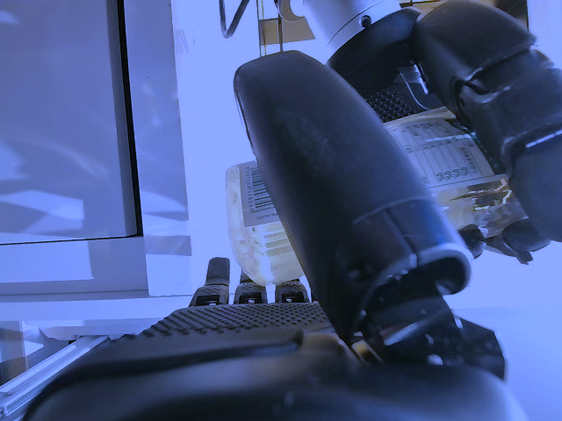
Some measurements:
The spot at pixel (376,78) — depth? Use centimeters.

15.9

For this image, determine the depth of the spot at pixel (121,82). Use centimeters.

22.0

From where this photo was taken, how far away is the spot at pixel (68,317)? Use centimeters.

22.9

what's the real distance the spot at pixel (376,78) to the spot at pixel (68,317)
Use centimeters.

30.1

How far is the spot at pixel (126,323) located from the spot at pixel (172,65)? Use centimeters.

20.9

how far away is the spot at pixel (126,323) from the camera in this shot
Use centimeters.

22.0

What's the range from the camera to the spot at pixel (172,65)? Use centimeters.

20.5

